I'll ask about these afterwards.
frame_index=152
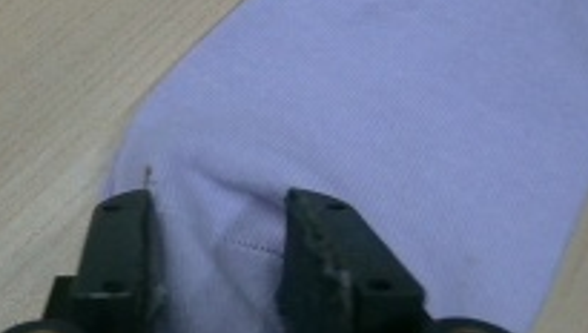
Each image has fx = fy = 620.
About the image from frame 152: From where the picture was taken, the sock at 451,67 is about 5.5 in away.
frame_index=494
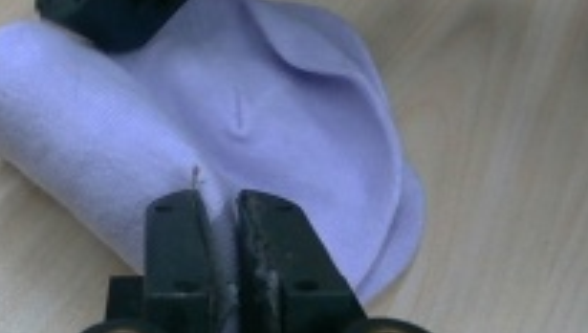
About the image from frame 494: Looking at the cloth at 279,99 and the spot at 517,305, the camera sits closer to the cloth at 279,99.
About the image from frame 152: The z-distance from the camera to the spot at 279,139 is 4.5 in.
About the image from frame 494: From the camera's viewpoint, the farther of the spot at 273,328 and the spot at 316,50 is the spot at 316,50.
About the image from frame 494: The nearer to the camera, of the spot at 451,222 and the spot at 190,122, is the spot at 190,122.
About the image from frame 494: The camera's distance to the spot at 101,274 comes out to 5.4 in.
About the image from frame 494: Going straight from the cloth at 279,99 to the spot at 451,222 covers 2.5 in.
